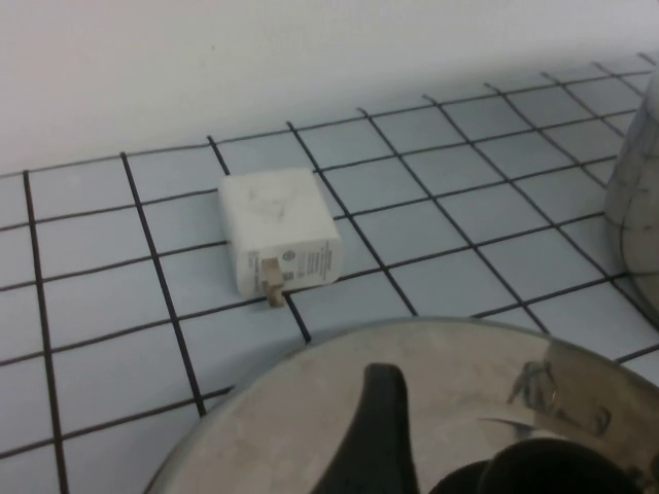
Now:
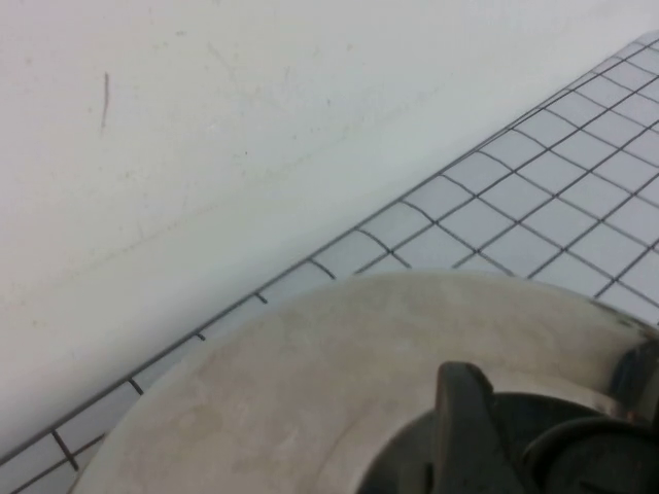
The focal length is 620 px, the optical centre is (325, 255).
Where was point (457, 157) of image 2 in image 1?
out of view
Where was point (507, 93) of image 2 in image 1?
out of view
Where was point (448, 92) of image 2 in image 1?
out of view
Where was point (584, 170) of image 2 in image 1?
out of view
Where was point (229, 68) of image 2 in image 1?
out of view
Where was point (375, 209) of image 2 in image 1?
out of view
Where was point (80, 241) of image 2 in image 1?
out of view
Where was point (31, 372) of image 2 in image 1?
[493, 42]
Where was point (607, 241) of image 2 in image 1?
out of view
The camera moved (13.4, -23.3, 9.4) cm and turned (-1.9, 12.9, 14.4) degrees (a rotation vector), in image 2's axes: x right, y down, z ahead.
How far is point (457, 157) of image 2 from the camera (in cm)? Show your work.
Same point in image 1: out of view, so can't triangulate
Depth by eye ≈ 51.8 cm
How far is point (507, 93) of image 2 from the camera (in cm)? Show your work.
Same point in image 1: out of view, so can't triangulate
Depth by eye ≈ 51.2 cm
